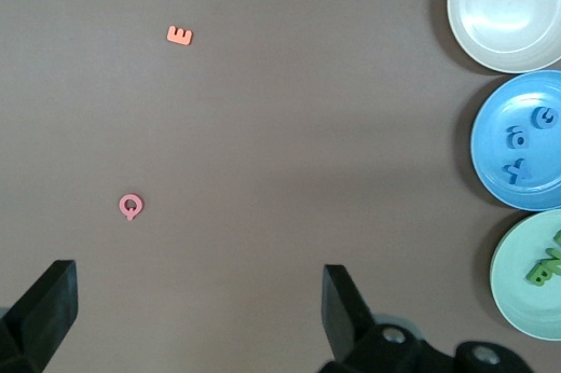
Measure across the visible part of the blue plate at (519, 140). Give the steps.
Actual span ≈ 18.5 cm
Edge pixels: (520, 76), (520, 207)
Span in the image = 207 - 76 = 131 px
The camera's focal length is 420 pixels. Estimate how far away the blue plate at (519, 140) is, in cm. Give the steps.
Distance = focal length * actual span / span in the image = 420 * 18.5 / 131 = 59.3 cm
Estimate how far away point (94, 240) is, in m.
0.619
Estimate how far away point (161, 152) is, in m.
0.604
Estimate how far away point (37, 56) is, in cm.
59.1
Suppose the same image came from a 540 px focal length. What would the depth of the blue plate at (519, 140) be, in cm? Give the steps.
Distance = focal length * actual span / span in the image = 540 * 18.5 / 131 = 76.3 cm
